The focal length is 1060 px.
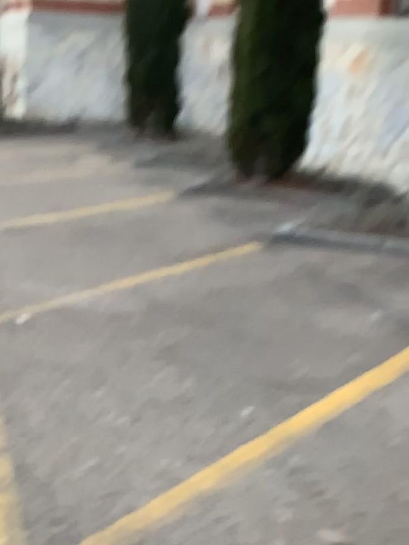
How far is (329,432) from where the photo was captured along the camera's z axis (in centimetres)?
442

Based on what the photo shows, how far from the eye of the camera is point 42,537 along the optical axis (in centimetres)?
341

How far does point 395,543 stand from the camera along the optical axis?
350 centimetres

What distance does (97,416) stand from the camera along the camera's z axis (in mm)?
4532

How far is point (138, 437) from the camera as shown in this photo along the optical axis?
14.2ft
